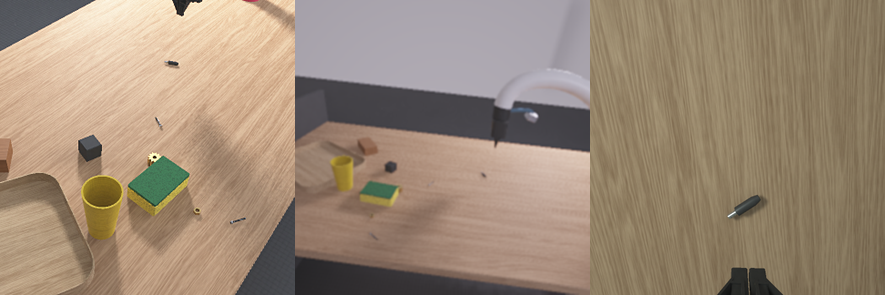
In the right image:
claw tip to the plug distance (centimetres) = 12.7
